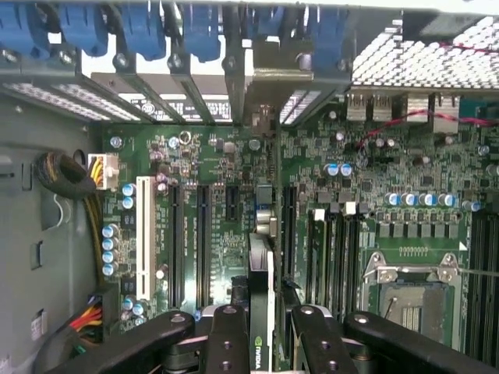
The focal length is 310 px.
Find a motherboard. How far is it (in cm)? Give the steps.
Position in the image: (376, 208)
Endpoints: (104, 204), (471, 226)
Size in the image = sqrt((471 - 104)^2 + (226 - 204)^2) = 368 px
Physical size ≈ 27.4 cm
Depth = focal length * physical size / size in the image = 310 * 27.4 / 368 = 23.1 cm
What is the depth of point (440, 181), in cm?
22.7
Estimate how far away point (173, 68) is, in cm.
11.4
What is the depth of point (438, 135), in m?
0.219
